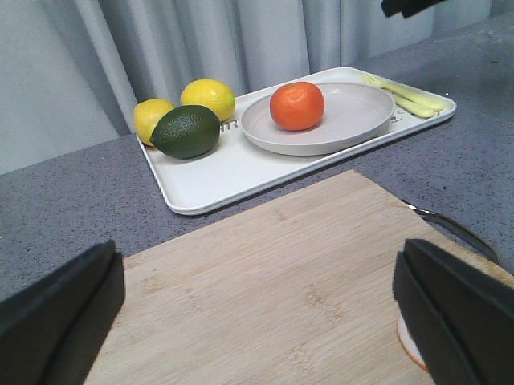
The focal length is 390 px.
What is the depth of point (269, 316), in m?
0.26
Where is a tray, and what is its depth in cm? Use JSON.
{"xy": [201, 184], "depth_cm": 44.4}
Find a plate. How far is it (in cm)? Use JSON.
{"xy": [359, 110], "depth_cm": 54.6}
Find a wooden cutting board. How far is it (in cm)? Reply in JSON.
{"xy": [274, 294], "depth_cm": 27.7}
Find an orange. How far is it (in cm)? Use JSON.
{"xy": [297, 104], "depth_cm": 48.4}
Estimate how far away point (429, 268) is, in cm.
8.6
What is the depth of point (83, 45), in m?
0.56
